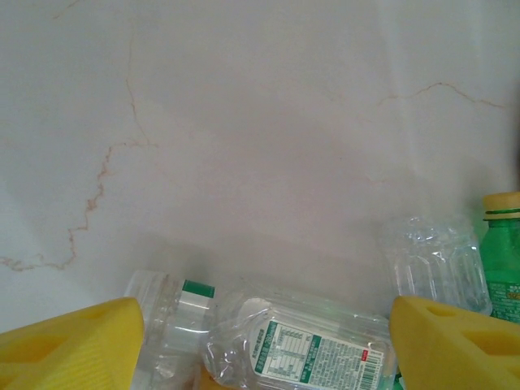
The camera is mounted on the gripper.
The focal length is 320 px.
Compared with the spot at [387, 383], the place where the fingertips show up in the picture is higher.
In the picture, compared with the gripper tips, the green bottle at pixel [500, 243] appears higher.
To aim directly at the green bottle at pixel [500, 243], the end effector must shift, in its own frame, down.
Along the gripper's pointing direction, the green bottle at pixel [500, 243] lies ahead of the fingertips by 13 centimeters.
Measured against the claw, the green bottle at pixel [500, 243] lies right.
